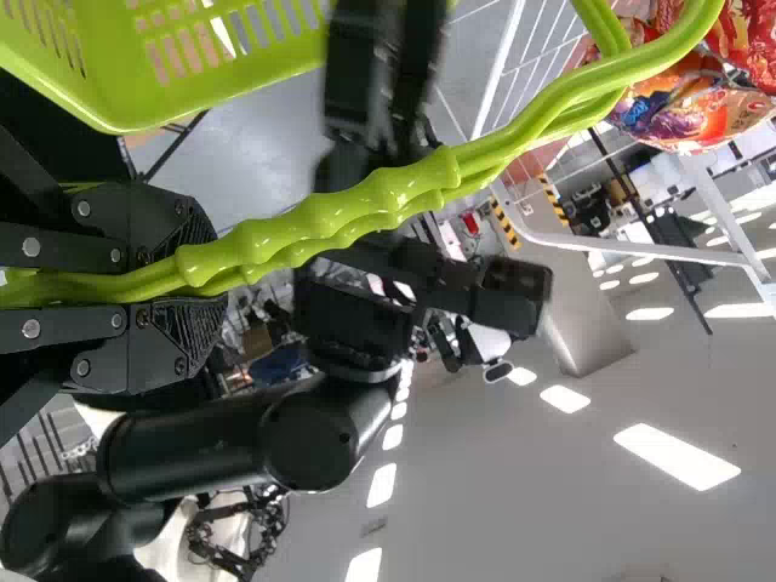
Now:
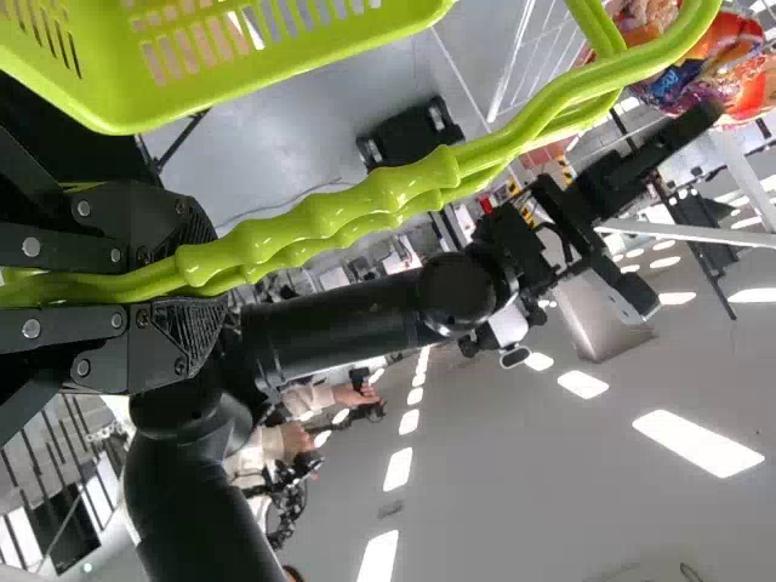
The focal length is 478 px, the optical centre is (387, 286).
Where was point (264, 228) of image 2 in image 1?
moved
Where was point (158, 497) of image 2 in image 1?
moved
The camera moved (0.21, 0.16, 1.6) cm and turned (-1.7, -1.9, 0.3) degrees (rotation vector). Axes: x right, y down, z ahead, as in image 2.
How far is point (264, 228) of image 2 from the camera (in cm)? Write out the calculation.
In image 1: it moved, so can't triangulate
Depth by eye: about 15.5 cm
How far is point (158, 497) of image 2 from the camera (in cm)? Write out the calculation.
In image 1: it moved, so can't triangulate
Depth by eye: about 37.5 cm
